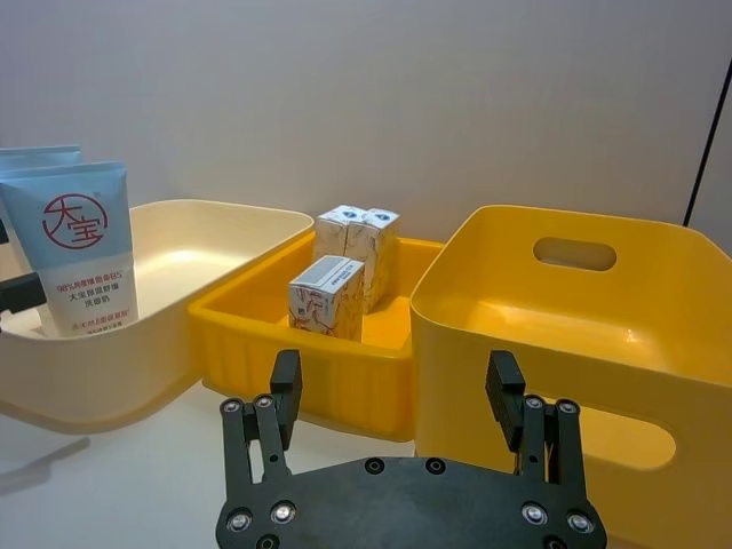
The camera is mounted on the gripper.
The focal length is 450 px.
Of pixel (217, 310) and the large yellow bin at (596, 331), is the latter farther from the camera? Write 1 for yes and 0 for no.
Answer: 1
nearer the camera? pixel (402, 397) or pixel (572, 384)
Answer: pixel (572, 384)
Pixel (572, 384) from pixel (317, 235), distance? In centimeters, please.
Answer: about 31.0 centimeters
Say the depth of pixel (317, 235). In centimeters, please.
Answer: about 46.4 centimeters
